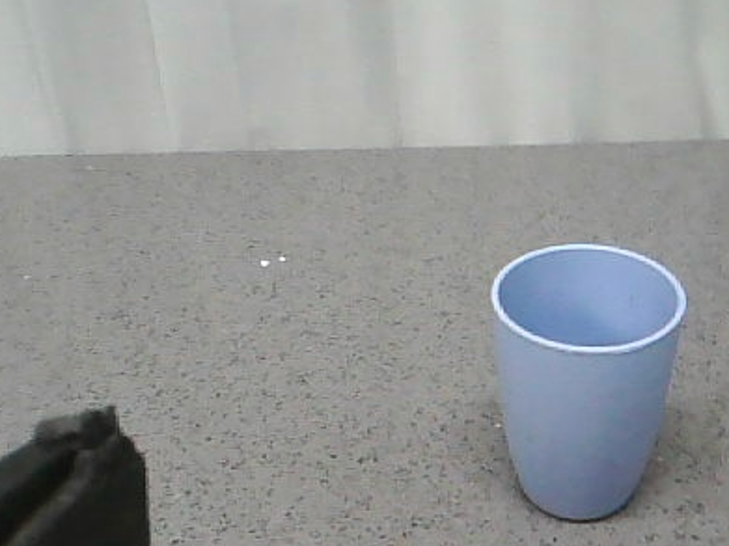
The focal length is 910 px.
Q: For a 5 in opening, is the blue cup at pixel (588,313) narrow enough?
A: yep
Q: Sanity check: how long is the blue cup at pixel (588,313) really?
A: Around 12.0 cm, longest side.
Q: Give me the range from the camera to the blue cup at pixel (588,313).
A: 41.7 cm from the camera.
